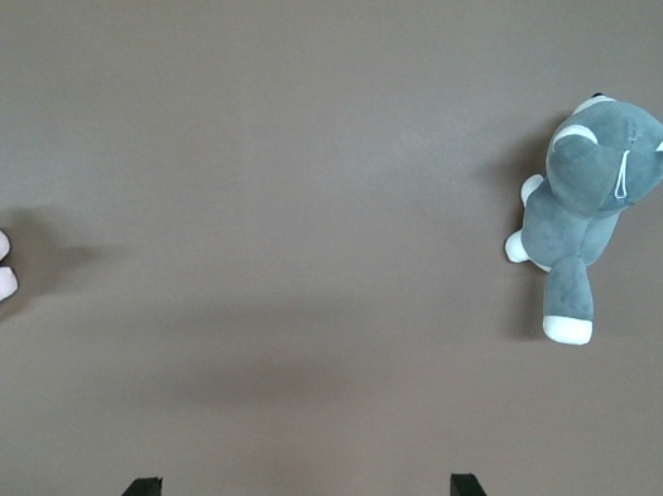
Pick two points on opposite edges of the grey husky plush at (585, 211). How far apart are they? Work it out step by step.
Physical span ≈ 20.0 cm
Edges: (545, 281), (644, 109)
Apparent span = √((644 - 545)² + (281 - 109)²) = 198 px
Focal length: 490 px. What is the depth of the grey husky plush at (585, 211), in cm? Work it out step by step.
Depth = focal length × physical span / apparent span = 490 × 20.0 / 198 = 49.5 cm
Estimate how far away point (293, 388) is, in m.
0.687
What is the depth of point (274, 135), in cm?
62.5
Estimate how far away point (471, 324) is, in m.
0.660
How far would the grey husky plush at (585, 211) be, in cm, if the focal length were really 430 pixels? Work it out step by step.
Depth = focal length × physical span / apparent span = 430 × 20.0 / 198 = 43.4 cm
